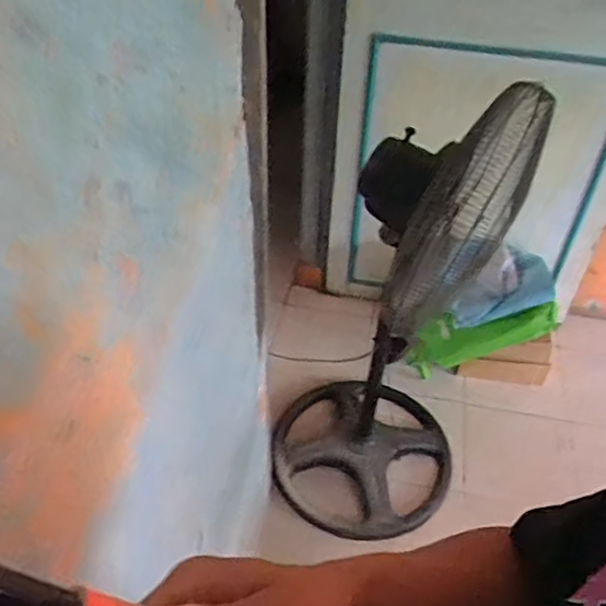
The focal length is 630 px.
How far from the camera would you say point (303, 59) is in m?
1.676

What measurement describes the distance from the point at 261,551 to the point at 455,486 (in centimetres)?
54.1

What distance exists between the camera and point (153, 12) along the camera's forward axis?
1.657 ft

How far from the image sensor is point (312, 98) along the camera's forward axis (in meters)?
1.801

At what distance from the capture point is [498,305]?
1.797 m

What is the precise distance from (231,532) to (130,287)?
3.502ft

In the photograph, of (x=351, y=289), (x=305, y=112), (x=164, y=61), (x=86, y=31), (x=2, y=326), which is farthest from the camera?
(x=351, y=289)

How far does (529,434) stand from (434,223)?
87.5cm

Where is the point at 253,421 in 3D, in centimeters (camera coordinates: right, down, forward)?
(-11.6, 27.7, 147.8)

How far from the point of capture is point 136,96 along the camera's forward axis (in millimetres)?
501

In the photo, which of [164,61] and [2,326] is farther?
[164,61]

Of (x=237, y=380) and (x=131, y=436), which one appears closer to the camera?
(x=131, y=436)

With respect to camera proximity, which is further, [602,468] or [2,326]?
[602,468]

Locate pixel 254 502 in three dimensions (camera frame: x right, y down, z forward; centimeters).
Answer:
(-11.6, 47.6, 150.9)

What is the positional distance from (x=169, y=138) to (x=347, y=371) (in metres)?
1.398

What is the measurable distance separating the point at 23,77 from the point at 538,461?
167.4 centimetres

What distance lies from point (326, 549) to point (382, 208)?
860 mm

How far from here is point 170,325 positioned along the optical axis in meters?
0.644

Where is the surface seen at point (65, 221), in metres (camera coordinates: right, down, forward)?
(-0.156, -0.053, 0.414)

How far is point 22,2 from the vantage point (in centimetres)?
33.4

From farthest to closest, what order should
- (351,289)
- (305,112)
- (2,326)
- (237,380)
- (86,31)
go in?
(351,289)
(305,112)
(237,380)
(86,31)
(2,326)

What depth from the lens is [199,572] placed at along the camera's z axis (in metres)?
0.288

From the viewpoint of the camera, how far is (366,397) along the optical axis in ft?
6.198
